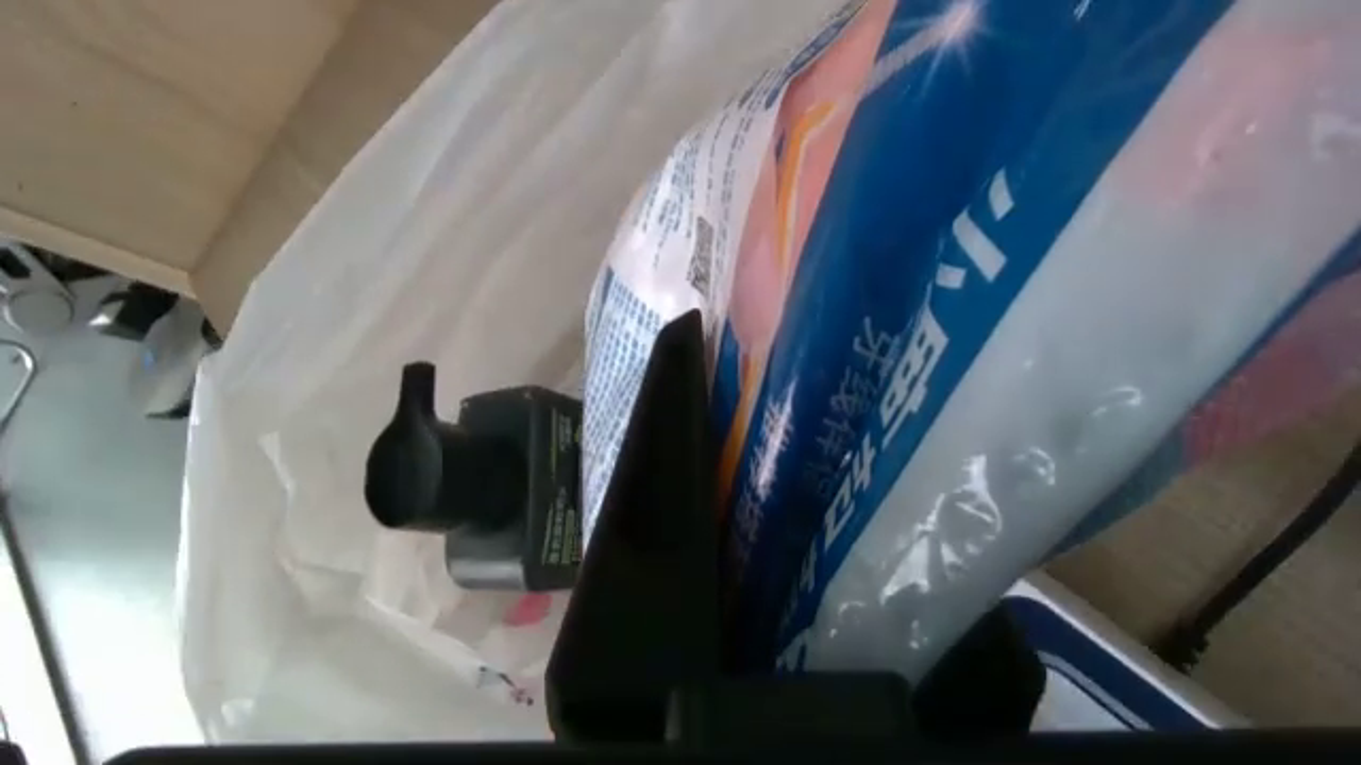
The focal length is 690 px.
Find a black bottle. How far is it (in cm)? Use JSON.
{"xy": [475, 479], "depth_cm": 19.0}
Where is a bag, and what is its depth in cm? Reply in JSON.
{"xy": [437, 262], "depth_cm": 25.1}
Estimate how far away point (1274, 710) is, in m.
0.191
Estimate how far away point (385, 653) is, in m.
0.264
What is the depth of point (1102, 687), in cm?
15.5
